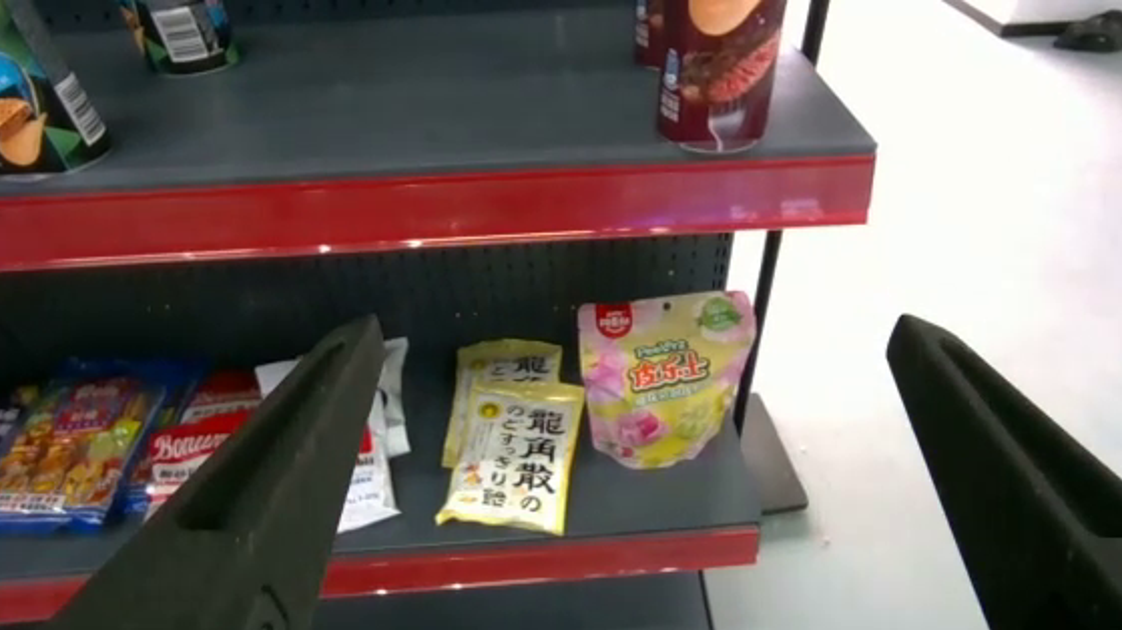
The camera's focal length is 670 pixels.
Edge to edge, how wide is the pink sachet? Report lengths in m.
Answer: That'd be about 0.164 m.
